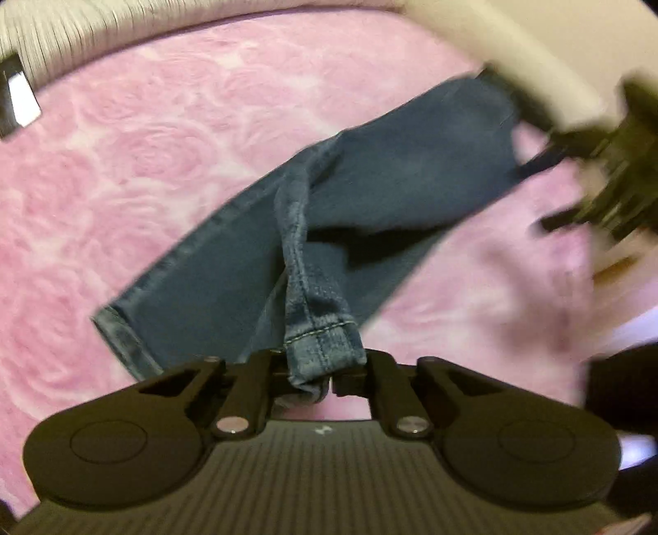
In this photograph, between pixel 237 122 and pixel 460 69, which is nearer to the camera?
pixel 237 122

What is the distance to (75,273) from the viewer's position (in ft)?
0.721

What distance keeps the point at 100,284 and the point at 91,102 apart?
0.285 meters

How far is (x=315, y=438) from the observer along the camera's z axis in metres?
0.060

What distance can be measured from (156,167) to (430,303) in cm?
34.3

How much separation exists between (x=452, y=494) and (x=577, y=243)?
726 millimetres

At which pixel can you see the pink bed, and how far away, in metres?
(123, 173), 0.280 metres

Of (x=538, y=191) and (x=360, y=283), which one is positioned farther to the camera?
(x=538, y=191)

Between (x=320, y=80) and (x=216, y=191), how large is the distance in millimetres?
322

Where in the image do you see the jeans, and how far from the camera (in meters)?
(386, 173), 0.359 meters

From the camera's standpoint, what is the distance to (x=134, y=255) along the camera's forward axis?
249 millimetres

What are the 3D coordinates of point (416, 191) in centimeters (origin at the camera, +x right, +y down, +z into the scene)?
(11.2, -9.8, 36.4)

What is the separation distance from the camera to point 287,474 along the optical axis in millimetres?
49

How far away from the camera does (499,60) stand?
858 mm

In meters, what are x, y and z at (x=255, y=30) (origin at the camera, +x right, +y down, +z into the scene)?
(-0.163, -0.538, 0.517)

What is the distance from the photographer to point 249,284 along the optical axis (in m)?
0.249

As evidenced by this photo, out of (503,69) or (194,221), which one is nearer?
(194,221)

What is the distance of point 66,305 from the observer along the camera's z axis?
0.204 m

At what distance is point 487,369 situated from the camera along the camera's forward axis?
30.1cm
